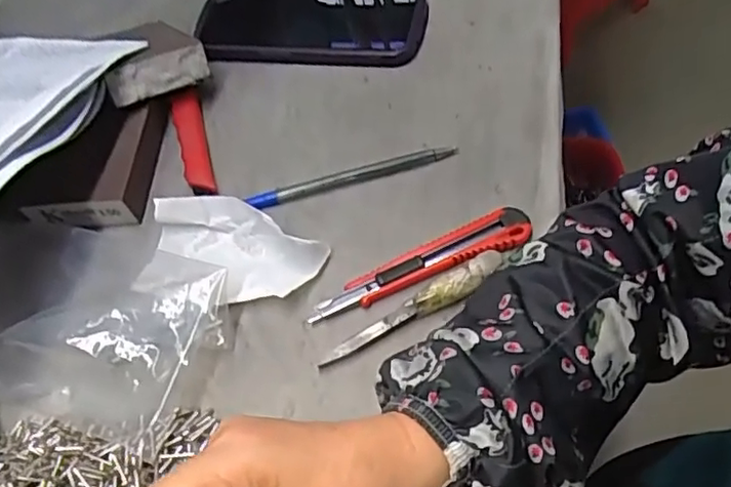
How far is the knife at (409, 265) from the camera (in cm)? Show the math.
Edges: (312, 310), (530, 221)
True size parallel to the image plane ≈ 13.7 cm
Apparent size = sqrt((530 - 312)^2 + (310 - 221)^2) = 235 px
Focal length ≈ 630 px
Depth = focal length * true size / apparent size = 630 * 13.7 / 235 = 36.7 cm
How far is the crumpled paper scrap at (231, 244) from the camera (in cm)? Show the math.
Edges: (154, 199), (309, 282)
True size parallel to the image plane ≈ 10.4 cm
Apparent size = sqrt((309 - 154)^2 + (282 - 199)^2) = 176 px
Depth = focal length * true size / apparent size = 630 * 10.4 / 176 = 37.2 cm
